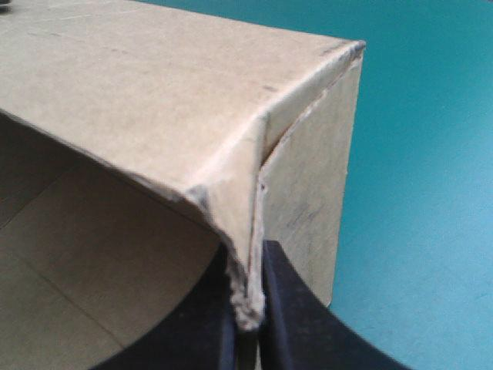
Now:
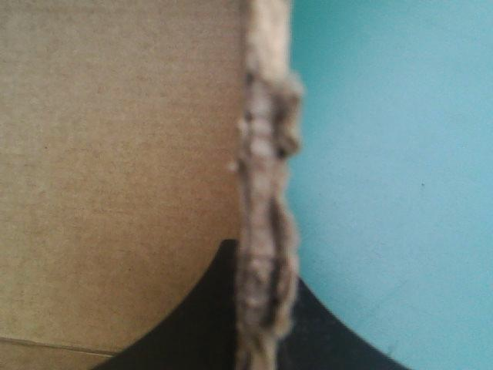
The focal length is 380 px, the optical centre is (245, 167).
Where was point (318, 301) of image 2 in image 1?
on the gripper
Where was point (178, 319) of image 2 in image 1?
on the gripper
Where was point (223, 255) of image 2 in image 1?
on the gripper
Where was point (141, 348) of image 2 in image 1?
on the gripper
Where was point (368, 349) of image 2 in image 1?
on the gripper
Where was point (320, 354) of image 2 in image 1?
on the gripper
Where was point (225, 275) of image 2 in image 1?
on the gripper
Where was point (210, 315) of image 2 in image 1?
on the gripper
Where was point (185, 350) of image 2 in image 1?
on the gripper
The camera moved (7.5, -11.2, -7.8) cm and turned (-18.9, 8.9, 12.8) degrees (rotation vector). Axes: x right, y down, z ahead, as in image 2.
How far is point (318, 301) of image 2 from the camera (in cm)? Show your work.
Same point in image 1: it moves with the camera, so can't triangulate
Estimated depth ≈ 8.4 cm
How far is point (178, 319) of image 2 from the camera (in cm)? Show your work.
Same point in image 1: it moves with the camera, so can't triangulate
Estimated depth ≈ 7.5 cm
